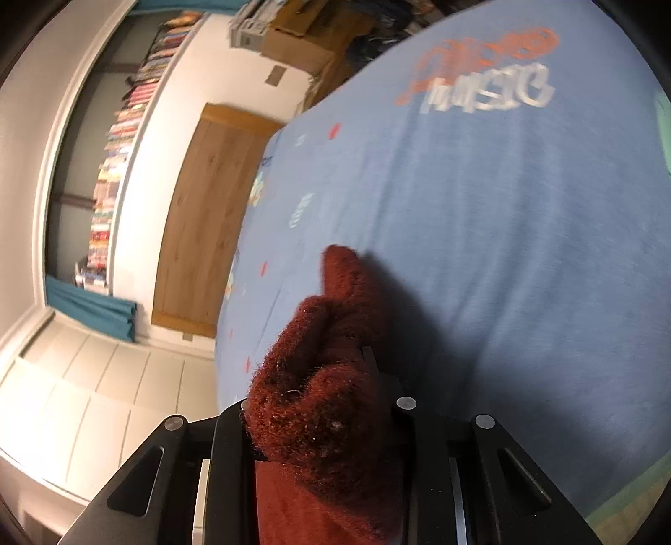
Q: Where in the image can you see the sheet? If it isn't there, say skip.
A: 503,252
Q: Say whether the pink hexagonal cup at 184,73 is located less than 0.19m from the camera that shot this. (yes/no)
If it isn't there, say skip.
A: skip
